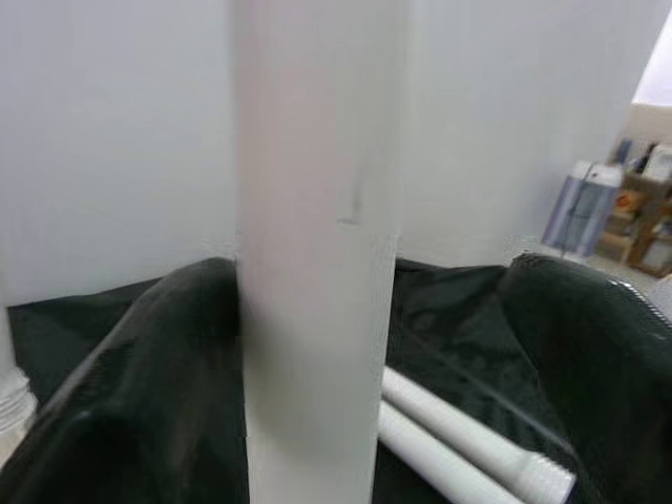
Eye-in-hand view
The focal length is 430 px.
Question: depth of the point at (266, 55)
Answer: 6.8 centimeters

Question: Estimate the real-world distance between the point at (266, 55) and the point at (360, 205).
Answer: 2.9 centimeters

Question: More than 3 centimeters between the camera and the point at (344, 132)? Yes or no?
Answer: yes

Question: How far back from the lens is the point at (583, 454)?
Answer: 6.9 centimeters

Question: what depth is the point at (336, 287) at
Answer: 7.9 centimeters

